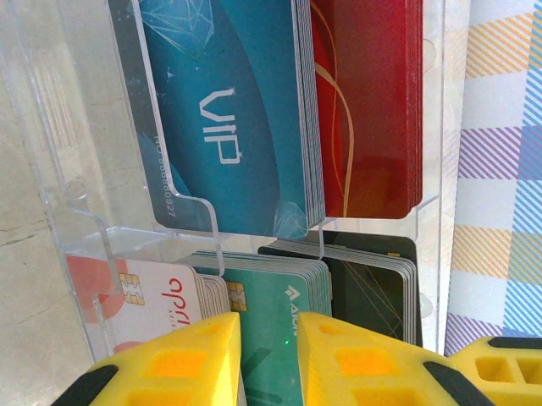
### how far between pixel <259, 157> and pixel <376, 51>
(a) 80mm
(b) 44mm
(b)

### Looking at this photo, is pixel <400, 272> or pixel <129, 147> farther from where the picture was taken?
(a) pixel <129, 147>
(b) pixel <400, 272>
(a)

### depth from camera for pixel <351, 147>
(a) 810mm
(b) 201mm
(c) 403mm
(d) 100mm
(d)

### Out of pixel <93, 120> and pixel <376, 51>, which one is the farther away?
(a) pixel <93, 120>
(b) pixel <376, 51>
(a)

